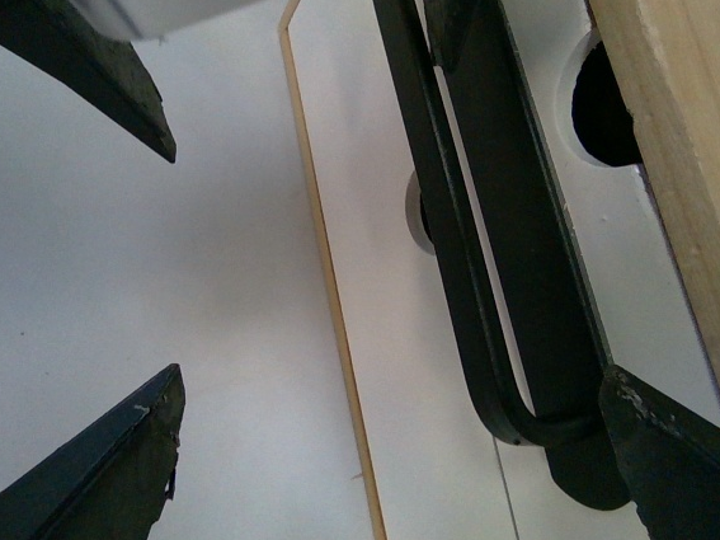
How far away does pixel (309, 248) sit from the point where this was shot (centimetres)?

30.8

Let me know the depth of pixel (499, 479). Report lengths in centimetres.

18.4

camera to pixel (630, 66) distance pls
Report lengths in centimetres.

13.1

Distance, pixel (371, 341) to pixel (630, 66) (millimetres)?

169

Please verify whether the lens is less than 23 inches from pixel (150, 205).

Yes

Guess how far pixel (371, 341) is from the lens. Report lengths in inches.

10.2

